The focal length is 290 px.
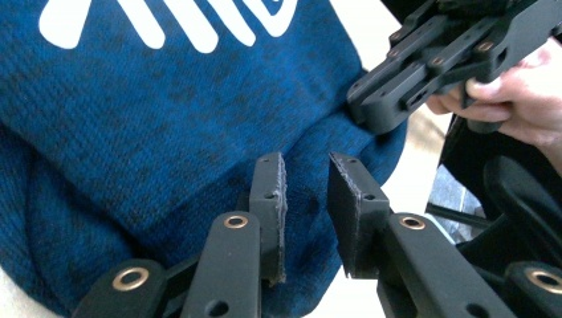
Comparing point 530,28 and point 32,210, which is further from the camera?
point 530,28

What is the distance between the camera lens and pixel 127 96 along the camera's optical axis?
0.351 feet

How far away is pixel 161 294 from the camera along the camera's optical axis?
5.4cm

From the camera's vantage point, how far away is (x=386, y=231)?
70mm

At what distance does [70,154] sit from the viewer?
0.306 ft

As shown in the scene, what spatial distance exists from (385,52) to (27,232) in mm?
331

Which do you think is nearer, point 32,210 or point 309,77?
point 32,210

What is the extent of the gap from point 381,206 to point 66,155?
0.098 m

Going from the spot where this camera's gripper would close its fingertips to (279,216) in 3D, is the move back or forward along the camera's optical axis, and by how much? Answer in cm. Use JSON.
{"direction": "back", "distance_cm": 3.5}

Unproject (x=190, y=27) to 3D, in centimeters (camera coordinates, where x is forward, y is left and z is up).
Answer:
(13.0, 4.1, 6.0)

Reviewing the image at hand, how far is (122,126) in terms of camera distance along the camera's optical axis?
0.104 metres

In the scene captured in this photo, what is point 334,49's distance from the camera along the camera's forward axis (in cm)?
19.5

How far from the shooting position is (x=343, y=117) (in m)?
0.175

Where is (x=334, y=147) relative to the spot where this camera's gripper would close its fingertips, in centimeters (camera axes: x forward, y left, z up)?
(4.6, -2.0, 1.3)

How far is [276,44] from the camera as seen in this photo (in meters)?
0.164

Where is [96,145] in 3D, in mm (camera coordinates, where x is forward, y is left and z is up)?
(98, 63, 5)

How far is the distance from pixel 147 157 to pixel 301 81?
10.0cm

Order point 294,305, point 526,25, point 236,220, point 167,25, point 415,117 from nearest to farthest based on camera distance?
1. point 236,220
2. point 294,305
3. point 167,25
4. point 526,25
5. point 415,117

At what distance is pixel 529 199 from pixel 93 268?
1.370 feet

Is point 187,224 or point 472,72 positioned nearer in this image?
point 187,224

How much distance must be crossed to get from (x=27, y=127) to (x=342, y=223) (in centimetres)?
10.2

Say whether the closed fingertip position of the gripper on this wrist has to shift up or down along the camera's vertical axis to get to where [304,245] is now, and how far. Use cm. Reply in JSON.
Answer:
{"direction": "down", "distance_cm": 2.7}

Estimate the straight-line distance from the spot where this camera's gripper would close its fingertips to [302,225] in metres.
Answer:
0.020

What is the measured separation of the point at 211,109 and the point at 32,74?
0.062 m

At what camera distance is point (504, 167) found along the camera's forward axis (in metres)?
0.343

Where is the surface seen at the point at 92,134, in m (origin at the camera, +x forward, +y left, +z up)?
(0.098, 0.064, 0.008)

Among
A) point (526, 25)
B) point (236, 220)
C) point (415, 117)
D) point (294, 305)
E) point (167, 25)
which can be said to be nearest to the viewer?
point (236, 220)
